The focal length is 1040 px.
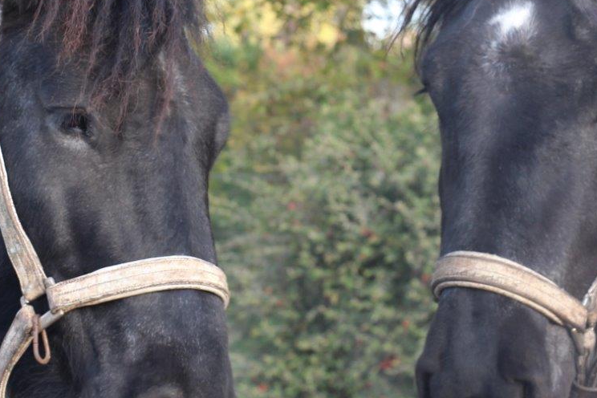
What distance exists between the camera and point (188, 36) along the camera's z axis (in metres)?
2.53

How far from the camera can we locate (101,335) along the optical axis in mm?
2222

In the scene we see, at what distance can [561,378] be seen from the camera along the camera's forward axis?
7.90 ft

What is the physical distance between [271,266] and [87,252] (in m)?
3.54

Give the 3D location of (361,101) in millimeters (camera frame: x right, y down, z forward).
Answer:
(438, -680, 7226)

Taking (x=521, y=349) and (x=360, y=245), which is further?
(x=360, y=245)

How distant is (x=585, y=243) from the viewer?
2.48 metres

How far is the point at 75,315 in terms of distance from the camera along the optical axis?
223cm

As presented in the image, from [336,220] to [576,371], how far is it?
2888mm

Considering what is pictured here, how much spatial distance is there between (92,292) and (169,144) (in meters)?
0.38

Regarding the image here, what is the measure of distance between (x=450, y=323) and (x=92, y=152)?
0.91m

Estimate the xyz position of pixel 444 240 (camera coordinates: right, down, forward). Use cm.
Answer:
(36, 10, 258)

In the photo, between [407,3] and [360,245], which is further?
[360,245]

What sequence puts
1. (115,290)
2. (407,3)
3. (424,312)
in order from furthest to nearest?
(424,312) > (407,3) > (115,290)

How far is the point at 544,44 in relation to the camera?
2.54 metres

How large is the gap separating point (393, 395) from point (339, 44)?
9.57 ft

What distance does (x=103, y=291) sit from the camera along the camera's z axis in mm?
2178

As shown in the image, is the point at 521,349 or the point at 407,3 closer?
the point at 521,349

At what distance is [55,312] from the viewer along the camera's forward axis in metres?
2.19

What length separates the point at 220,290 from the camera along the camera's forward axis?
2.30m

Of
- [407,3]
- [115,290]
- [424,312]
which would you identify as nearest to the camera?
[115,290]

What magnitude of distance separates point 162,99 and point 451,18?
0.91m

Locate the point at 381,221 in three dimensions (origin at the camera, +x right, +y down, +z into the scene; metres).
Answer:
(0.44, 0.12, 5.45)
